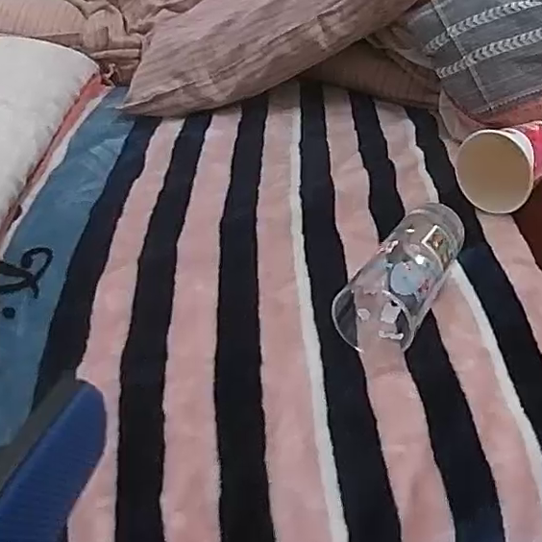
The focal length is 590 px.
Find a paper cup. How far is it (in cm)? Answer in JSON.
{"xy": [508, 165], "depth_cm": 54.2}
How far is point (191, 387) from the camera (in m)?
0.38
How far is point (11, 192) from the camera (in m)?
0.47
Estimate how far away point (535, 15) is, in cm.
63.8
